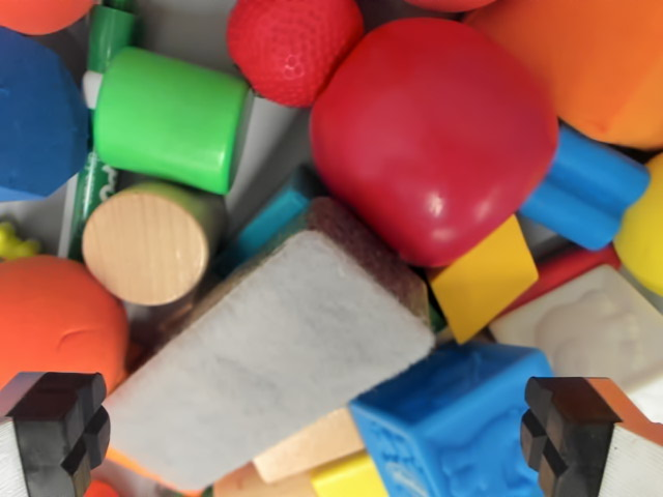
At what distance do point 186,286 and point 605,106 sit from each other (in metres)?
0.155

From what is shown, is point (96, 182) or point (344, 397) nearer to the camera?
point (344, 397)

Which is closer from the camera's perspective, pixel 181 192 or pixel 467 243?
pixel 467 243

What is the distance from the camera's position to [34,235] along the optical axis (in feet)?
0.738

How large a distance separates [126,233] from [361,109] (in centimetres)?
9.1

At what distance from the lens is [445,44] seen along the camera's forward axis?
0.155 meters

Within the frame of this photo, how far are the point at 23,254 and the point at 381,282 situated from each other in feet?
0.525

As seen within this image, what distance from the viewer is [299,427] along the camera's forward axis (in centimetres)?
17.6

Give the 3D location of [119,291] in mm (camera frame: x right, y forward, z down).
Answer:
(-78, 188, 15)

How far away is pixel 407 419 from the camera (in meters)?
0.167

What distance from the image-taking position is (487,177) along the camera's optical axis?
153 millimetres

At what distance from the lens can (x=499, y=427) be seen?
0.171 meters

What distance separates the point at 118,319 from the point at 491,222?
0.131 meters

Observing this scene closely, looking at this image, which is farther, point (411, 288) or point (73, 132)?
point (73, 132)

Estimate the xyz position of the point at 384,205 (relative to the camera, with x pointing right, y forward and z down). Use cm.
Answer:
(1.4, 16.0, -1.3)

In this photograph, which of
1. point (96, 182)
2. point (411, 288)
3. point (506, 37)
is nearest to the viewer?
point (411, 288)

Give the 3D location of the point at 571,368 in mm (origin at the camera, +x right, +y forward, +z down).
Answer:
(86, 194, 44)

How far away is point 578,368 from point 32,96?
21.2 centimetres

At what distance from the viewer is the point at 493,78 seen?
0.154 metres

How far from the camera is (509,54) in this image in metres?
0.162

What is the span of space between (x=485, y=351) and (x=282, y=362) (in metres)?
0.079

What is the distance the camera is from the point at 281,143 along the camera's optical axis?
0.705 feet

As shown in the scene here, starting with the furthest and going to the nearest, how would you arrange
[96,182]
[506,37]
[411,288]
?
1. [96,182]
2. [506,37]
3. [411,288]
